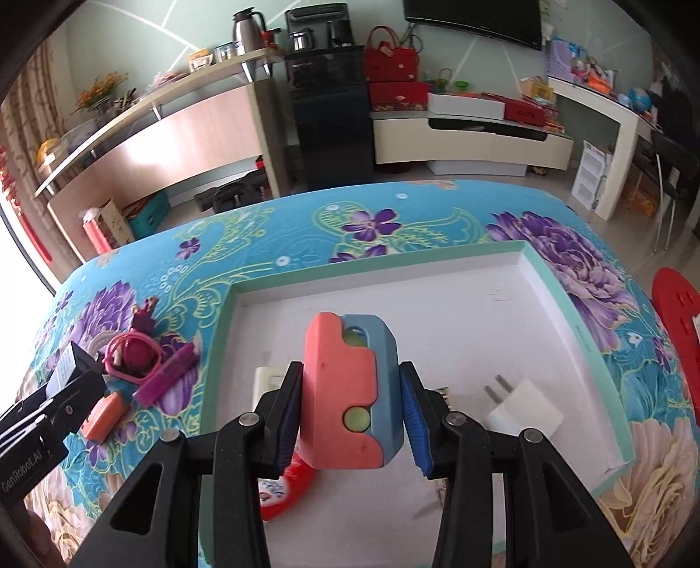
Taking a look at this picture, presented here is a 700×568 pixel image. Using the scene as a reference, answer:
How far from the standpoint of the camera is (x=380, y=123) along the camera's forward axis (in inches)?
39.38

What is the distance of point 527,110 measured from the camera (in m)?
0.984

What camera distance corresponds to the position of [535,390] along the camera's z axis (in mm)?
135

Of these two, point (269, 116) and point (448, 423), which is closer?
point (448, 423)

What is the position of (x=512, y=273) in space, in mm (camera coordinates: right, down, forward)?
(165, -28, 233)

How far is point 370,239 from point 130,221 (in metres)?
1.568

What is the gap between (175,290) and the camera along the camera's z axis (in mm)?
274

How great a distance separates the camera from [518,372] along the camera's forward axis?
170 millimetres

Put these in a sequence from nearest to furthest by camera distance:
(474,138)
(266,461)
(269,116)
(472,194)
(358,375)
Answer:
(266,461) → (358,375) → (472,194) → (269,116) → (474,138)

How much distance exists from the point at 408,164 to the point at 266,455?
151.5cm

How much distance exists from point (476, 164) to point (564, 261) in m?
1.285

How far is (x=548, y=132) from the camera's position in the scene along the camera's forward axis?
998 millimetres

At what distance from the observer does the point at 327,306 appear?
0.235 metres

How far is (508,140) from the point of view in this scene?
1048 mm

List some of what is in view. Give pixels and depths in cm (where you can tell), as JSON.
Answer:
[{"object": "pink-blue block", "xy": [350, 389], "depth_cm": 9.5}, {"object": "tray", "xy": [582, 332]}]

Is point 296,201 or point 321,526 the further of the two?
point 296,201

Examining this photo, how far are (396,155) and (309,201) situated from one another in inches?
39.35

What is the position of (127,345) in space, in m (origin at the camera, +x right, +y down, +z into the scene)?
(-0.213, 0.044, 0.191)
